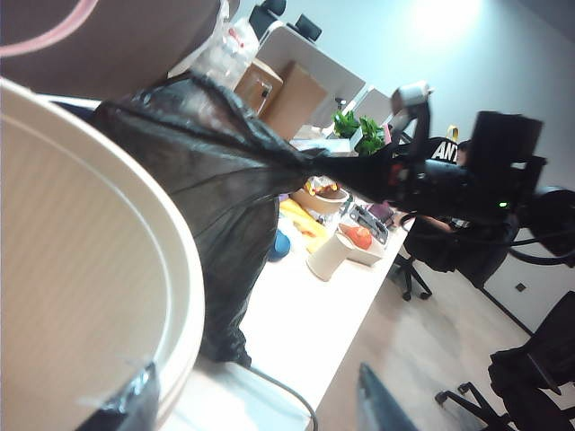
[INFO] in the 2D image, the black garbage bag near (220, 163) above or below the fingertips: above
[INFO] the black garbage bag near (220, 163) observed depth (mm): 415
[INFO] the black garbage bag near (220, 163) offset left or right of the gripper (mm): left 70
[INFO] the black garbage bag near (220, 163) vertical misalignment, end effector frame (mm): down 75
